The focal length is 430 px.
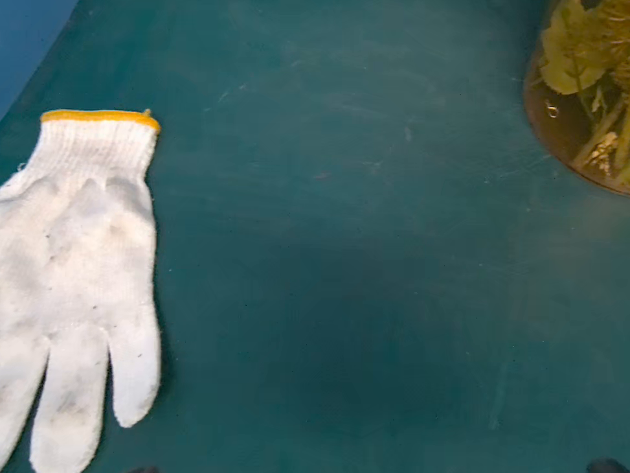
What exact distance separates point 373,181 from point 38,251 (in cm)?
19.5

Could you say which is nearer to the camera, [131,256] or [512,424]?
[512,424]

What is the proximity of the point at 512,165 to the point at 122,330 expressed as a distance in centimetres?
23.8

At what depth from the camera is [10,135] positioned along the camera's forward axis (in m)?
0.324

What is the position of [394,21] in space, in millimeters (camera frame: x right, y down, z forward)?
(62, -155, 321)

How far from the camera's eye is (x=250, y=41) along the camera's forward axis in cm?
33.1

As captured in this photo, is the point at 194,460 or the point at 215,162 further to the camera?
the point at 215,162

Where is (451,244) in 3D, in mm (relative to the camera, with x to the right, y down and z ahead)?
(80, 5, 242)

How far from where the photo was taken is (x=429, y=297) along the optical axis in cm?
23.2

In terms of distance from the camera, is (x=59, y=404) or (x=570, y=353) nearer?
(x=570, y=353)

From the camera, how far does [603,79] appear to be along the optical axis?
19.7 centimetres

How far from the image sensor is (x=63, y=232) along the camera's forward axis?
0.896 feet

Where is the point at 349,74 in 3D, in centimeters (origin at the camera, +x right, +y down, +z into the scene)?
(2.6, -10.8, 30.5)

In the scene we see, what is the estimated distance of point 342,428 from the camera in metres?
0.215

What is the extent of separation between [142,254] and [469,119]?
0.215 m

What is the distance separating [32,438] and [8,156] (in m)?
0.175

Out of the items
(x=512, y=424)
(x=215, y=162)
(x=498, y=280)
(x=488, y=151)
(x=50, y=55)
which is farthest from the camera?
(x=50, y=55)

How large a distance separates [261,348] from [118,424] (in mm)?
74

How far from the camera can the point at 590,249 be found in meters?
0.228

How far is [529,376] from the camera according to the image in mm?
209

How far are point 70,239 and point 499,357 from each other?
24.4cm

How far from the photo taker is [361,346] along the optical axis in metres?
0.228

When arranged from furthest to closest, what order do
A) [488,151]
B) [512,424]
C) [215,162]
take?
[215,162] > [488,151] > [512,424]
